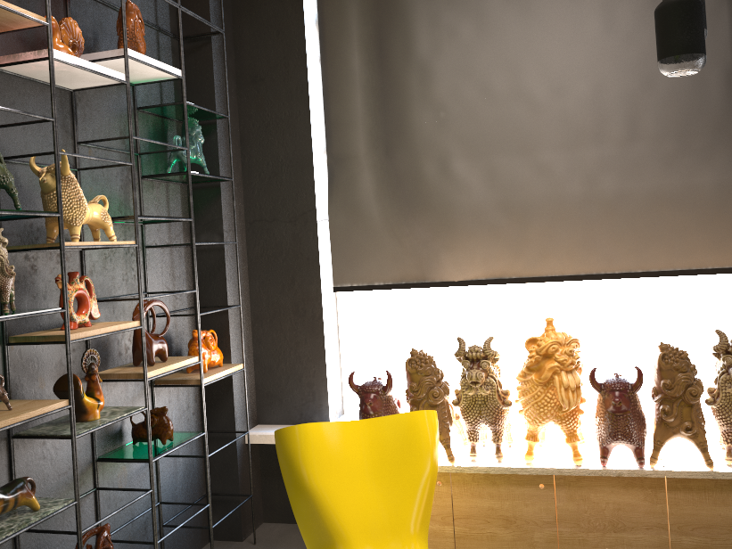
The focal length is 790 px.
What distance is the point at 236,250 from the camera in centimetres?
417

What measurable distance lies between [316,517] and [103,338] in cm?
124

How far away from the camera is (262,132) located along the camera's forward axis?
4.45 m

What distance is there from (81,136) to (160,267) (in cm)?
84

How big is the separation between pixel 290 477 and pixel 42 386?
3.33 feet

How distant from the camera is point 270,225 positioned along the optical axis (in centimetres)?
447

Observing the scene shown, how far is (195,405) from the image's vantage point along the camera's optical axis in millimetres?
4214

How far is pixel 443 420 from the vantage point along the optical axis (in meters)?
3.65

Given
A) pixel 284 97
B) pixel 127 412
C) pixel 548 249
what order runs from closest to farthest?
1. pixel 127 412
2. pixel 548 249
3. pixel 284 97

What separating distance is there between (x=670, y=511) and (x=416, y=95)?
2326 mm

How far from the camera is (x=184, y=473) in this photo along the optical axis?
4060 mm

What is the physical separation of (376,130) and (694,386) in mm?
2044

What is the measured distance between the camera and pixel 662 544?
3.44 m

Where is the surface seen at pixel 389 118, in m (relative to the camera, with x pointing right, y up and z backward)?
(0.13, 0.84, -4.25)

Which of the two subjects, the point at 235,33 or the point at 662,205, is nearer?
the point at 662,205

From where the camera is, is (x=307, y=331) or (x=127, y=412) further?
(x=307, y=331)

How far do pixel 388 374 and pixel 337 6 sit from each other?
6.81 feet

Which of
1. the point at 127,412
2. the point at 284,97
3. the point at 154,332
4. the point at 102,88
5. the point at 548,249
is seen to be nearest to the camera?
the point at 127,412

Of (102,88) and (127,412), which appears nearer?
(127,412)

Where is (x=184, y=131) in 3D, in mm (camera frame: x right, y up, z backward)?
(-936, 737, -3998)

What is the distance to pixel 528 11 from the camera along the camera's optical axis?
160 inches

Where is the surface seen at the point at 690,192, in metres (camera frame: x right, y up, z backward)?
(1.58, 0.40, -3.90)

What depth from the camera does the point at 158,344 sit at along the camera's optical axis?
11.4ft
